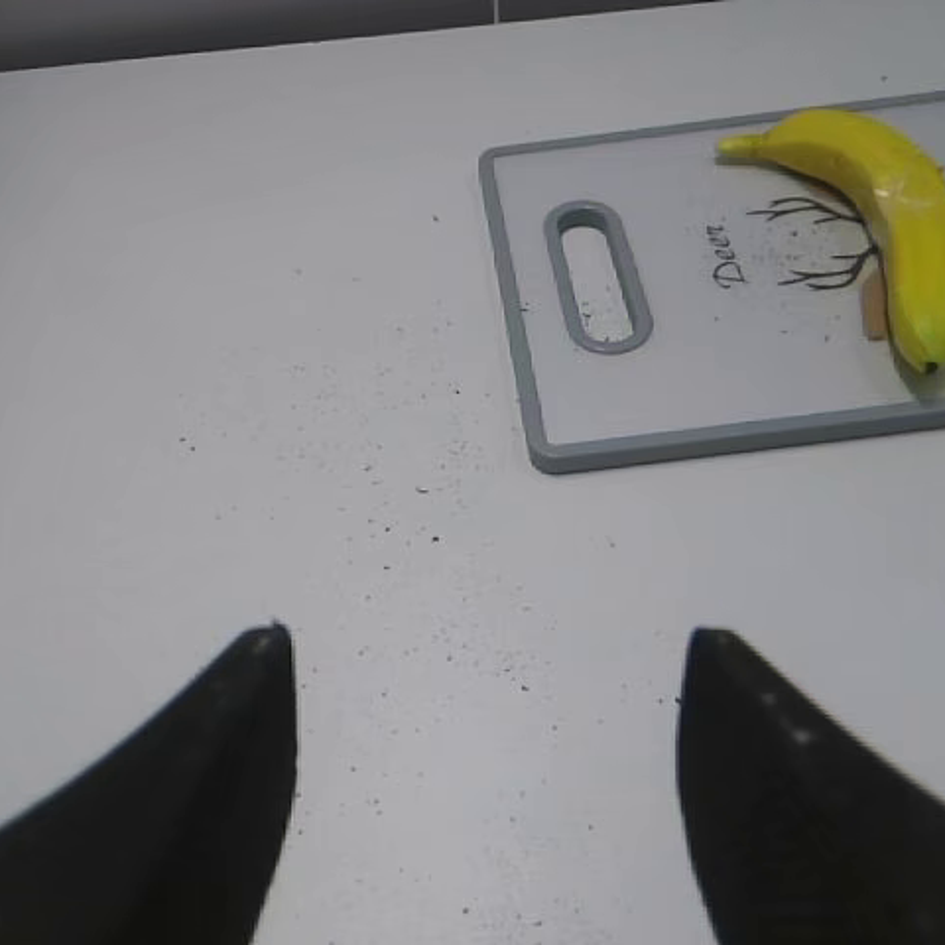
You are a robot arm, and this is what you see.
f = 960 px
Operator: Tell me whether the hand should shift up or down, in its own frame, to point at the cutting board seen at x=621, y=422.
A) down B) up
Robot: A
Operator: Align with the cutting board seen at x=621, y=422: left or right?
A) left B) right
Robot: B
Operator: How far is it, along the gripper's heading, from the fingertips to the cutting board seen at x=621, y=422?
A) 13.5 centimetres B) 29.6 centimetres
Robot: B
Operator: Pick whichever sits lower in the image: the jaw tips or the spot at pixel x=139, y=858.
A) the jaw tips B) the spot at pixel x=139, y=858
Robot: B
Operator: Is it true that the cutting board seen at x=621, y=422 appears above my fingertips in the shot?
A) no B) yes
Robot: B
